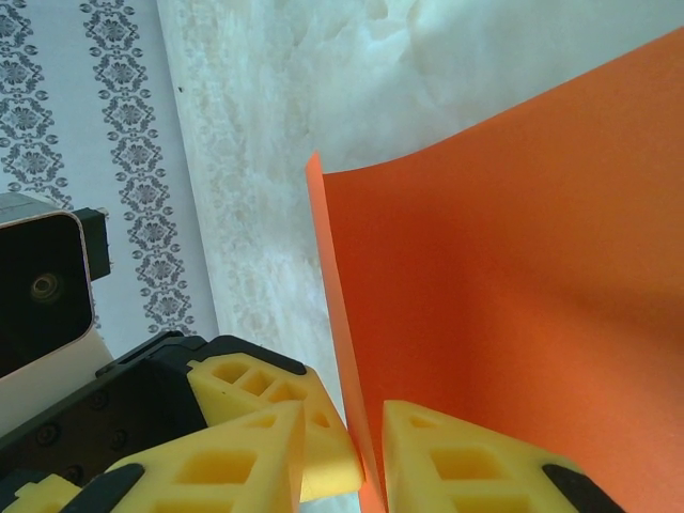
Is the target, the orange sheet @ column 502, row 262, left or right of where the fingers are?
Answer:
right
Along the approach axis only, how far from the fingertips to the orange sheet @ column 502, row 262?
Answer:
~0.033m
